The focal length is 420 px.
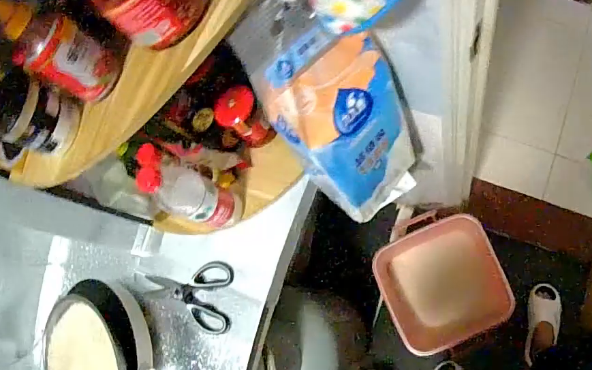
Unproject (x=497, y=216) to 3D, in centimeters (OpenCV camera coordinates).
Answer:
(71.6, 10.7, 137.0)

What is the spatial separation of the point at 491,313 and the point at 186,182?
90.2 cm

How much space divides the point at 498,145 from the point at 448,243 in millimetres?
577

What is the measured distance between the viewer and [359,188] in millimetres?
656

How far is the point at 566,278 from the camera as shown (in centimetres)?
113.4

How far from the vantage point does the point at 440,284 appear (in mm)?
1114

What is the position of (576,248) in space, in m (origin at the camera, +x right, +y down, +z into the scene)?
(0.899, 0.195, 1.128)

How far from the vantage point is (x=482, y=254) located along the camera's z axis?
104.2 centimetres

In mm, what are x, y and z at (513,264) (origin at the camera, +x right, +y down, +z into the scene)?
(757, 275, 1303)

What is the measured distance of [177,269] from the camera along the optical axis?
0.737 meters

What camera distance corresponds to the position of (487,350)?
3.864 feet

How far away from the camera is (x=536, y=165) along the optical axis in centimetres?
129.9

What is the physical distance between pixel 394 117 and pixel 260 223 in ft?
0.899

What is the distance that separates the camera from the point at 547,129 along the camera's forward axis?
1.305 metres

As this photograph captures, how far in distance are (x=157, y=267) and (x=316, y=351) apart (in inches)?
16.14

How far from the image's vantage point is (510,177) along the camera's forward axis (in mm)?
1350
